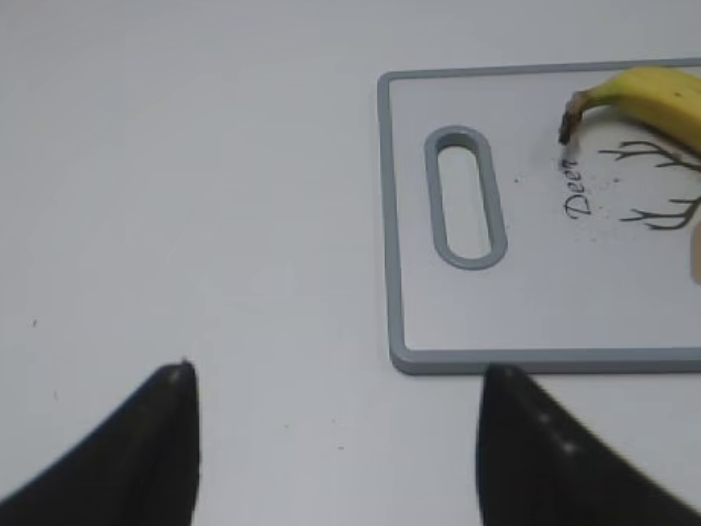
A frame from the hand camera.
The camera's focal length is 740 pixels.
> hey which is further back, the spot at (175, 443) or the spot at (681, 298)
Measured from the camera, the farther of the spot at (175, 443) and the spot at (681, 298) is the spot at (681, 298).
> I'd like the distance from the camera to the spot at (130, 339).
The distance from the camera to the spot at (130, 339) is 15.6 inches.
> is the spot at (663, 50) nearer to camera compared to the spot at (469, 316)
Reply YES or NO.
NO
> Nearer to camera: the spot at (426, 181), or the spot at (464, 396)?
In this photo, of the spot at (426, 181) and the spot at (464, 396), the one closer to the camera is the spot at (464, 396).
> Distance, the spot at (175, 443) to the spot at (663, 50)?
The real-world distance between the spot at (175, 443) and the spot at (663, 50) is approximately 20.0 inches.
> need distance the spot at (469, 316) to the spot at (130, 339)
The Euclidean distance from the spot at (469, 316) to the spot at (130, 339) measures 7.0 inches.
